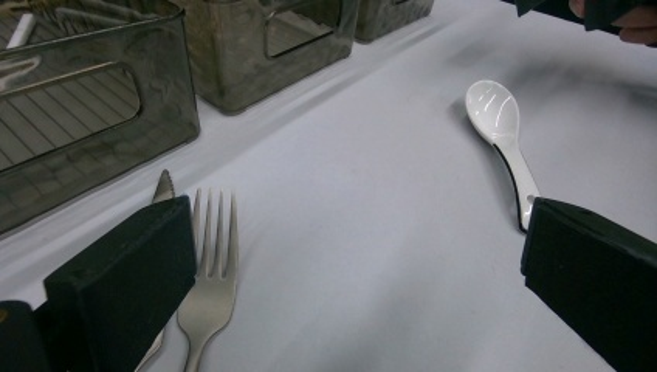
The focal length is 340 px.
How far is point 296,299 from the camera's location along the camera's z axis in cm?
15.3

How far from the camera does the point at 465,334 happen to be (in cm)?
15.2

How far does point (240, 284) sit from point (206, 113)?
5.24 inches

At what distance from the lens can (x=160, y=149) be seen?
197 mm

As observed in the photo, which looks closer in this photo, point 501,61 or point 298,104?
point 298,104

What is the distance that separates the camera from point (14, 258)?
0.491ft

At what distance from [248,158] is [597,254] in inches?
7.13

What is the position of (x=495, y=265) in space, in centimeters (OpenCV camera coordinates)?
(8.9, 4.3, 17.9)

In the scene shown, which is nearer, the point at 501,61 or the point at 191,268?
the point at 191,268

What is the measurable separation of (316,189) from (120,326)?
0.14 metres

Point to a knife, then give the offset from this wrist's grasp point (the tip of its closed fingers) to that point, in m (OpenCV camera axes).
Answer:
(161, 186), offset (-0.102, -0.007, 0.072)

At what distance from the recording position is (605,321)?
0.06m

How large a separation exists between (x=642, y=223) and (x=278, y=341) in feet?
0.77

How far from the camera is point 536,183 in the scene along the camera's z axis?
0.23 meters

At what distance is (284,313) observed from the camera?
14.8cm

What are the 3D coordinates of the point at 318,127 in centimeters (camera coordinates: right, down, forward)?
(-0.7, -4.2, 24.0)

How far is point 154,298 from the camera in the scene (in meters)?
0.07

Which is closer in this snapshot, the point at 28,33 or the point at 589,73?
the point at 28,33

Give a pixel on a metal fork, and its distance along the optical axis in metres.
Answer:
[209,285], 0.151 metres
